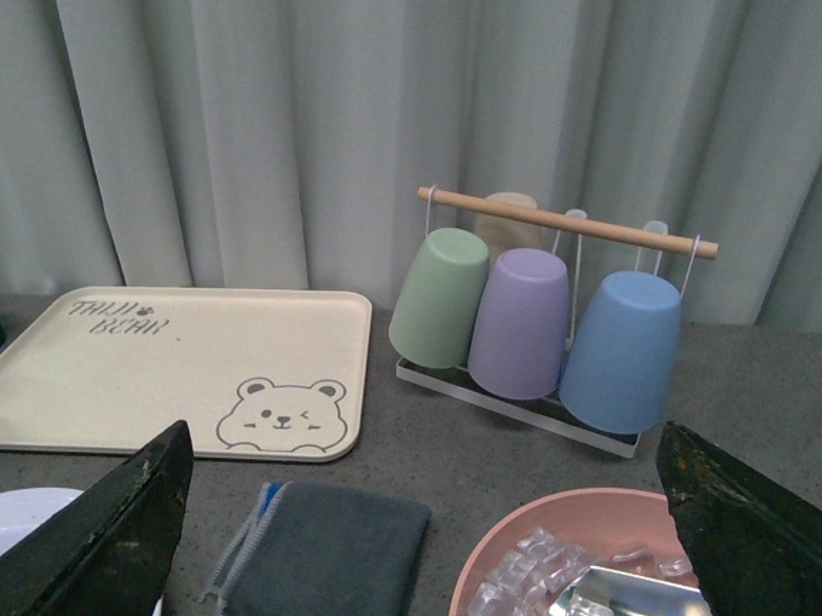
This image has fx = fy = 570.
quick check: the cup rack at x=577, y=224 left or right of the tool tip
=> Right.
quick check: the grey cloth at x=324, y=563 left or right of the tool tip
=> Left.
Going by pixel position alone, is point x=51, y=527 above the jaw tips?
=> No.
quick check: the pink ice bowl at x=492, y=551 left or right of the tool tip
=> Right.
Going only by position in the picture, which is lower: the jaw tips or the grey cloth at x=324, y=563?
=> The grey cloth at x=324, y=563.
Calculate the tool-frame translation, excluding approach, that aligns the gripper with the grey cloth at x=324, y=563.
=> Left 3.7 cm and down 27.0 cm.
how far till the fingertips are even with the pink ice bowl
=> 12.8 cm.
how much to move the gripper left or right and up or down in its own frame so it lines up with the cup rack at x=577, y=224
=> Right 17.3 cm and down 11.3 cm.
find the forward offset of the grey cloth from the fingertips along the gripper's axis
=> 16.7 cm.
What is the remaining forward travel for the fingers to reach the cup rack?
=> 38.4 cm.
